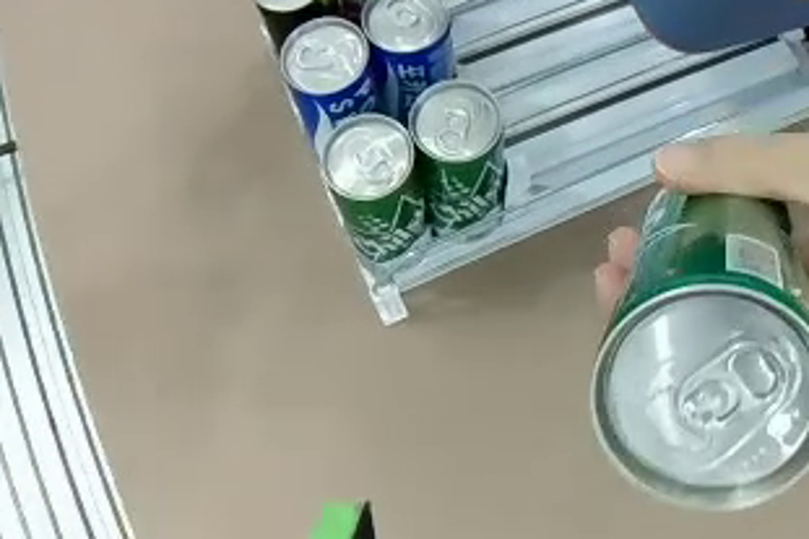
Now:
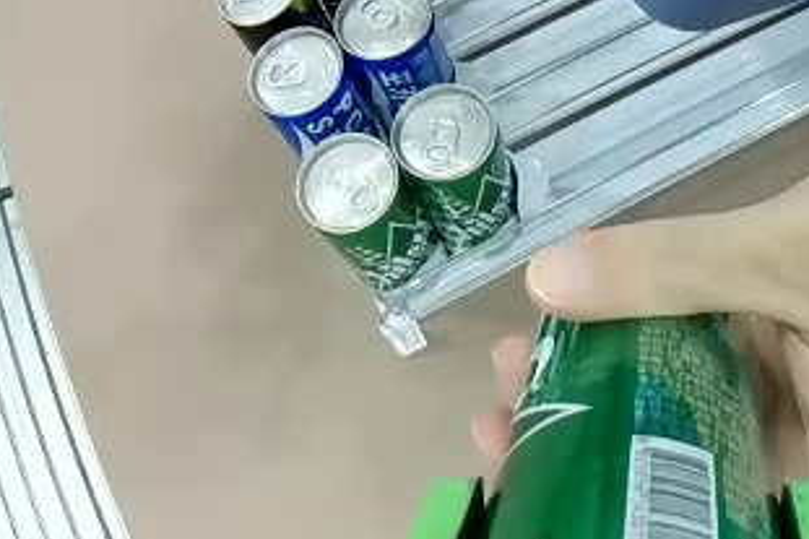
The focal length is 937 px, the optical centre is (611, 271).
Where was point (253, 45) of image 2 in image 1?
[279, 29]
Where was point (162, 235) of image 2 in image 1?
[164, 199]
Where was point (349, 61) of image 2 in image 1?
[374, 51]
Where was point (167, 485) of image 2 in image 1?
[154, 430]
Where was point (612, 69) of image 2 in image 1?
[590, 84]
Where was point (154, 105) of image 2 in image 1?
[163, 78]
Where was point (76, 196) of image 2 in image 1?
[81, 156]
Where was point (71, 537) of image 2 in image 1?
[37, 486]
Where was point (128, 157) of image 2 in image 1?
[135, 124]
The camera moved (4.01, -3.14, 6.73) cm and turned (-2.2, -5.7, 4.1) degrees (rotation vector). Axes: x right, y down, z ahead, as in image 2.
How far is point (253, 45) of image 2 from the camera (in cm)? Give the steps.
Match in image 1: (279, 29)
Lens distortion: too large to triangulate
Depth by eye ≈ 51.2 cm
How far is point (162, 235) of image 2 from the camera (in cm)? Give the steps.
Match in image 1: (164, 199)
Lens distortion: too large to triangulate
Depth by eye ≈ 58.6 cm
